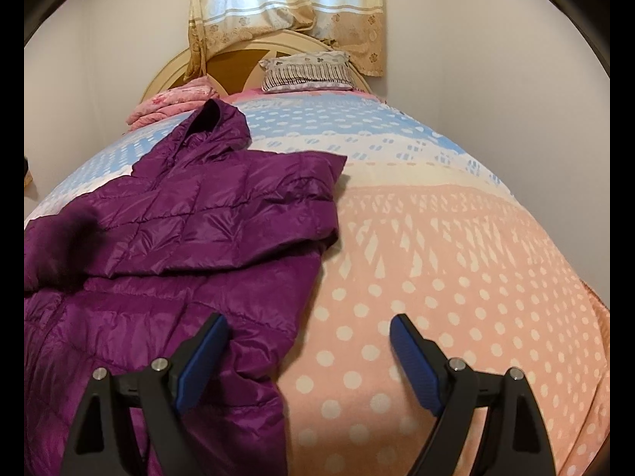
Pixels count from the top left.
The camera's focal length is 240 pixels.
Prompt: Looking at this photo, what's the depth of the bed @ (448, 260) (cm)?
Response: 17.8 cm

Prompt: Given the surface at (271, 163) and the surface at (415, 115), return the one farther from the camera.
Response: the surface at (415, 115)

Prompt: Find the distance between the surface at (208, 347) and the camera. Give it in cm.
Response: 8.3 cm

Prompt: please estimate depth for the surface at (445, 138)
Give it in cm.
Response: 52.3 cm

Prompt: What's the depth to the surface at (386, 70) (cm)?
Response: 140.4 cm

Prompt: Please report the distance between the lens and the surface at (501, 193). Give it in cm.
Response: 30.7 cm

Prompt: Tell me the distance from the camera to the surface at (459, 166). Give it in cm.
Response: 36.1 cm

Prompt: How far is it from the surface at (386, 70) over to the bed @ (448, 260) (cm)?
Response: 184.1 cm

